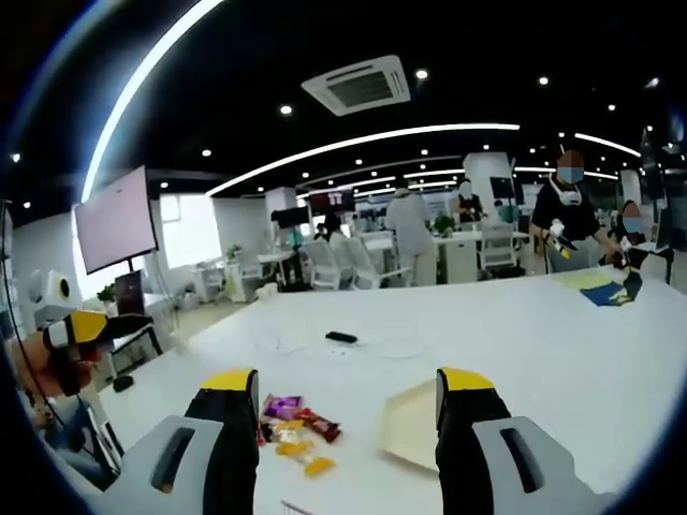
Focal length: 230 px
What's the real length of the pale shirt @ (409, 215), longest dimension?
2.1 ft
Which of these two is further from the camera: the beige tray @ (409, 417), the pale shirt @ (409, 215)?
the pale shirt
